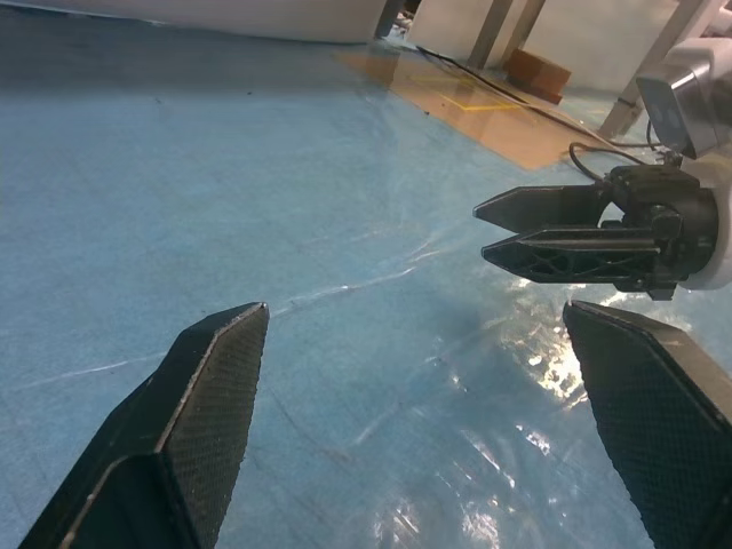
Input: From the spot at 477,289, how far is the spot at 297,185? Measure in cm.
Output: ~14.7 centimetres.
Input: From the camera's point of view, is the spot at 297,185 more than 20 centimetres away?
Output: Yes.
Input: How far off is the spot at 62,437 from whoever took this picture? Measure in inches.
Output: ~5.7 inches.
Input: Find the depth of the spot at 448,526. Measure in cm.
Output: ~15.8 centimetres.
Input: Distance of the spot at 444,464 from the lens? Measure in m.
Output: ~0.178 metres.
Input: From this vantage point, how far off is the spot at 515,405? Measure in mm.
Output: ~215 millimetres.
